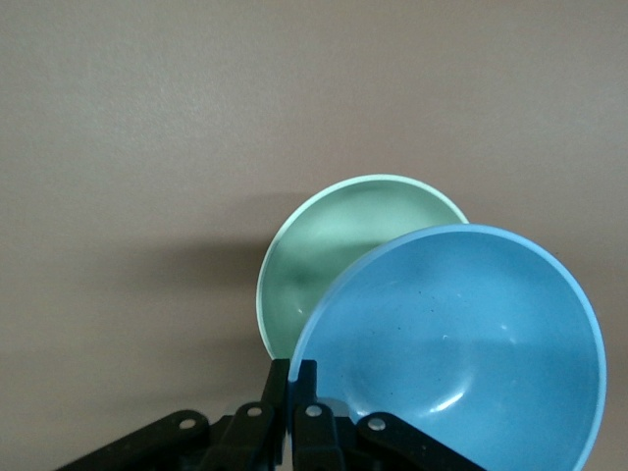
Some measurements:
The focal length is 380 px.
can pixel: can not found
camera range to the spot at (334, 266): 24.9 centimetres
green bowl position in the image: (330, 257)
